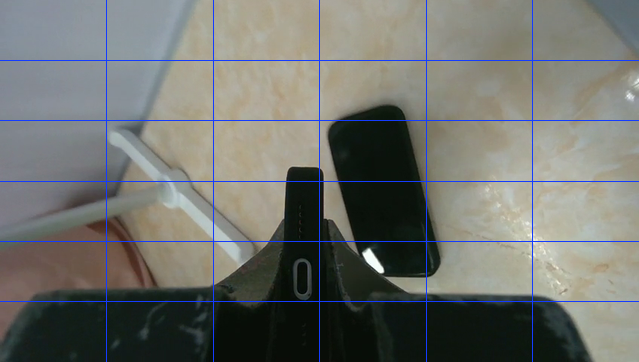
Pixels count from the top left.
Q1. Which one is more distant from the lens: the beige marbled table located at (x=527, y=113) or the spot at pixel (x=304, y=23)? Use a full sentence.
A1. In terms of distance to the camera, between the beige marbled table located at (x=527, y=113) and the spot at pixel (x=304, y=23) the larger belongs to the spot at pixel (x=304, y=23).

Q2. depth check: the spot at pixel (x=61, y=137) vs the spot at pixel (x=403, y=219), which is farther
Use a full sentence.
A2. When the spot at pixel (x=61, y=137) and the spot at pixel (x=403, y=219) are compared by camera distance, the farther is the spot at pixel (x=61, y=137).

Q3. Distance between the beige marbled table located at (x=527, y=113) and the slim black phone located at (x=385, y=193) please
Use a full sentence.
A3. The segment joining the beige marbled table located at (x=527, y=113) and the slim black phone located at (x=385, y=193) has a length of 119 millimetres.

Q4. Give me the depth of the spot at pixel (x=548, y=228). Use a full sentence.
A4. The distance between the lens and the spot at pixel (x=548, y=228) is 224 millimetres.

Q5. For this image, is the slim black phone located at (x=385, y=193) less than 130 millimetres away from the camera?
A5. no

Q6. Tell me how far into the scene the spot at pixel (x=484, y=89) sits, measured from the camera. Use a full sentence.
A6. The depth of the spot at pixel (x=484, y=89) is 226 millimetres.

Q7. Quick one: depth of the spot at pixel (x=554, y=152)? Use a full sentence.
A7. The camera is separated from the spot at pixel (x=554, y=152) by 211 millimetres.

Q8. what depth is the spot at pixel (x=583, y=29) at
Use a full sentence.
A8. The camera is separated from the spot at pixel (x=583, y=29) by 188 millimetres.

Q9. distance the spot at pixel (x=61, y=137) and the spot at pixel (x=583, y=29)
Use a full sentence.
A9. Measured point to point, the spot at pixel (x=61, y=137) and the spot at pixel (x=583, y=29) are 660 millimetres apart.

